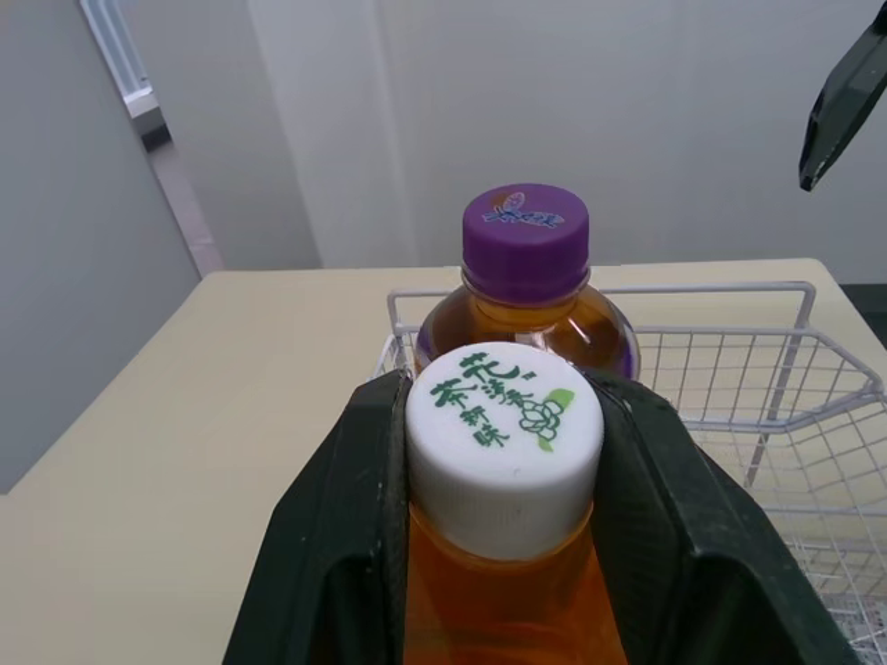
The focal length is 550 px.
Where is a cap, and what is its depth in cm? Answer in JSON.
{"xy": [503, 416], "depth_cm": 8.1}
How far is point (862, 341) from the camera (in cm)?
43.4
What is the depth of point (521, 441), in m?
0.08
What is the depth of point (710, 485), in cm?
6.3
